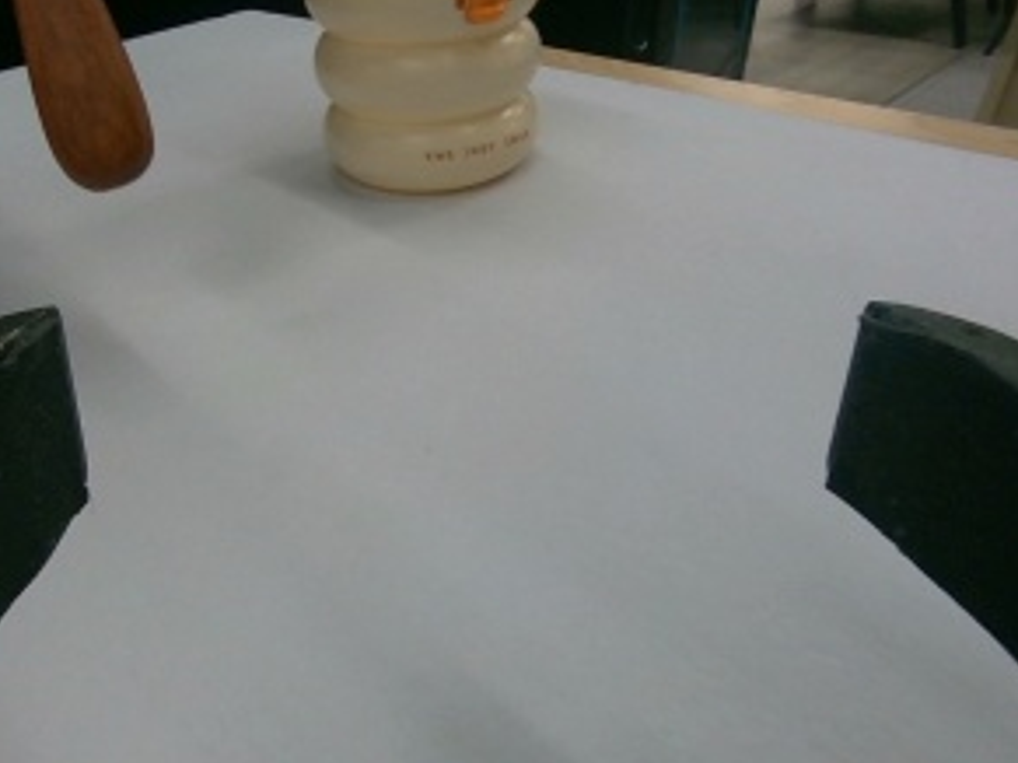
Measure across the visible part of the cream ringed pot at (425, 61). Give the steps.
True size ≈ 9.5 cm
Edges: (316, 59), (536, 59)
Size in the image = 536 - 316 = 220 px
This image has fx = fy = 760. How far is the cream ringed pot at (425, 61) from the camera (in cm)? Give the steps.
Depth = focal length × true size / size in the image = 760 × 9.5 / 220 = 32.8 cm
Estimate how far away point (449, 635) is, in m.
0.164
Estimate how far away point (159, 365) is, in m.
0.253
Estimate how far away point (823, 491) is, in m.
0.188
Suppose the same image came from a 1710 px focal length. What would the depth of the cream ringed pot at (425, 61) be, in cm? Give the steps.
Depth = focal length × true size / size in the image = 1710 × 9.5 / 220 = 73.8 cm
